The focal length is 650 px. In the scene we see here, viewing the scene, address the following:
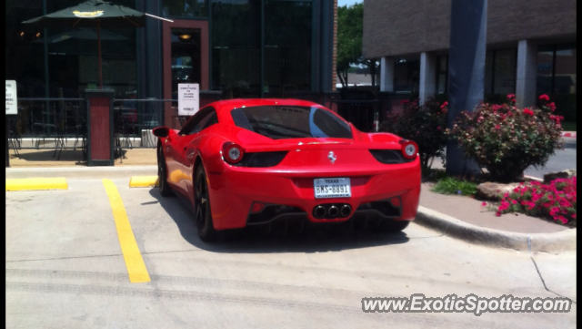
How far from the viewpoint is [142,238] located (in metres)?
6.73

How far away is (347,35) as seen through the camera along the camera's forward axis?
6925 cm

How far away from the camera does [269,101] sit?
24.3 feet

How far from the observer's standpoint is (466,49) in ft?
30.5

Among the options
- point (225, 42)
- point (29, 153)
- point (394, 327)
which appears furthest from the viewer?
point (225, 42)

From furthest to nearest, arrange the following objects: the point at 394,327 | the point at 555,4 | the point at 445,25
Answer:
the point at 445,25, the point at 555,4, the point at 394,327

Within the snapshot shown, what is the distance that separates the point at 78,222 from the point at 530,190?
5.20 m

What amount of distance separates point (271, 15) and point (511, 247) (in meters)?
11.8

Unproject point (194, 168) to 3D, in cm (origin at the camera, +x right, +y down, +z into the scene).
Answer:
(-101, 4, 678)

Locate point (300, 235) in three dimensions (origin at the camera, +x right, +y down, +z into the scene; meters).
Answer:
(0.10, 0.74, 6.78)

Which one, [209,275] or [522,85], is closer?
[209,275]

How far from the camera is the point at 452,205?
7797 mm

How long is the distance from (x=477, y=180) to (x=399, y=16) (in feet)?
110

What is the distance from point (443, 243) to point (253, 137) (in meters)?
2.17

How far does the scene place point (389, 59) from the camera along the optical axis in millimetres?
45125

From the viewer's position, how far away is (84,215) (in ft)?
25.6

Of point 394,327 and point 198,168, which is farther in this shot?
point 198,168

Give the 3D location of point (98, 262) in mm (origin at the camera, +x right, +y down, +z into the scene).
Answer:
(-1720, 878, 5836)

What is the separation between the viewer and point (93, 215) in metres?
7.83

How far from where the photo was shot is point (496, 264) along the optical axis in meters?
5.79

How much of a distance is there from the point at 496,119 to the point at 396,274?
3.91 meters

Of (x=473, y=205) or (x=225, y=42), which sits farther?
(x=225, y=42)

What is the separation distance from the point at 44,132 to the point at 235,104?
24.5ft
